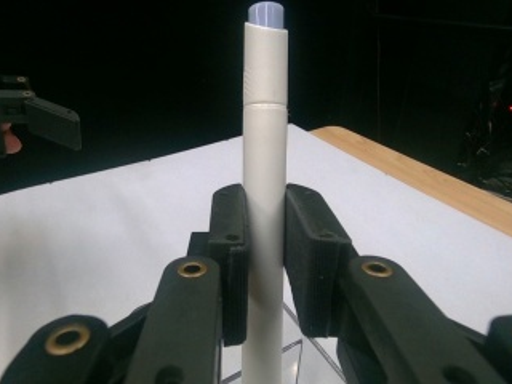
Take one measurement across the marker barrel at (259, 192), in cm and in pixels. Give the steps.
True size ≈ 1.1 cm
Edge pixels: (244, 192), (283, 192)
Size in the image = 283 - 244 = 39 px
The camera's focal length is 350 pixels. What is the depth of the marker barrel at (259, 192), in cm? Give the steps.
Distance = focal length × true size / size in the image = 350 × 1.1 / 39 = 9.9 cm
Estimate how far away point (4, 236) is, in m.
0.348
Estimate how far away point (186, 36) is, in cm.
70.3
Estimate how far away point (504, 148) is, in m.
1.830
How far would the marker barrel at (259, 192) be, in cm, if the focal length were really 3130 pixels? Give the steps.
Distance = focal length × true size / size in the image = 3130 × 1.1 / 39 = 88.3 cm
